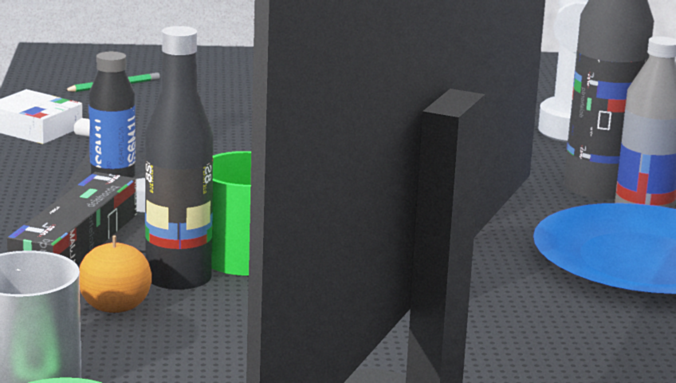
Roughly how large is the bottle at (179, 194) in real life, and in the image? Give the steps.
Real size: about 23.6 cm
Edge pixels: (179, 26), (179, 289)
Size in pixels = 289 - 26 = 263 px
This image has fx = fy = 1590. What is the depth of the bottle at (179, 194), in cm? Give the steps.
Depth = focal length * real size / size in pixels = 1590 * 23.6 / 263 = 142.7 cm
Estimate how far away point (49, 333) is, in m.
1.200
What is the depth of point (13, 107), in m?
1.780
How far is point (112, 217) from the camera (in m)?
1.518
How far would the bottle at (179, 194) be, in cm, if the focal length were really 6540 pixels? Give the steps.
Depth = focal length * real size / size in pixels = 6540 * 23.6 / 263 = 586.9 cm
